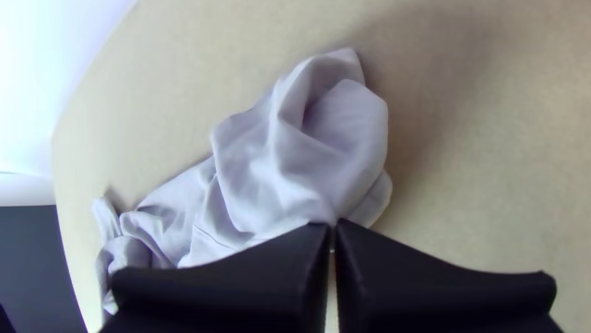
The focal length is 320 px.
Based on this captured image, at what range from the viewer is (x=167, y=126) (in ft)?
1.145

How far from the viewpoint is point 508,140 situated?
0.533 ft

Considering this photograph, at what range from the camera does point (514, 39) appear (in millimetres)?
155

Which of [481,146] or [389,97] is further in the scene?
[389,97]

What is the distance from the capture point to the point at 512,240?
161 mm

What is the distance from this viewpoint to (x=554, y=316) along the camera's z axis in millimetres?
140

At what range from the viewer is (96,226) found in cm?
50.1

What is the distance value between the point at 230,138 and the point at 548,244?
220 millimetres

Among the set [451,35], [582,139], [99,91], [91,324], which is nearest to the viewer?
[582,139]

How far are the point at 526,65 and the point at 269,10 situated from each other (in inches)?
8.59

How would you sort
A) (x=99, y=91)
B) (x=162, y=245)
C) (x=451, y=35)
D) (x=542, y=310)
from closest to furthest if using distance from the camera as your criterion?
(x=542, y=310) < (x=451, y=35) < (x=162, y=245) < (x=99, y=91)

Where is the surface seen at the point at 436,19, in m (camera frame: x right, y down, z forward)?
(0.094, -0.100, 0.184)

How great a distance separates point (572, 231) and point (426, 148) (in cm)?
11.5

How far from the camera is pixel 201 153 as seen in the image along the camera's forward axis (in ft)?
1.024

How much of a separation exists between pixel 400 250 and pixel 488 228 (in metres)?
0.144

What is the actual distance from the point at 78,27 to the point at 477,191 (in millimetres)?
637

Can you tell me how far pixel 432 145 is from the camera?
0.190 m

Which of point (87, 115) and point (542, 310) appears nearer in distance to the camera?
point (542, 310)

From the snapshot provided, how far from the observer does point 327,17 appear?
0.758 ft

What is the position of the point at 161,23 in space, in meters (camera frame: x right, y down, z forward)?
(-0.186, -0.187, 0.370)

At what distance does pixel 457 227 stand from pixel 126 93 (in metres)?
0.453

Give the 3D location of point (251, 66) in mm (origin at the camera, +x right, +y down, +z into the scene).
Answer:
(-41, -89, 275)

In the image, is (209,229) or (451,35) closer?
(451,35)
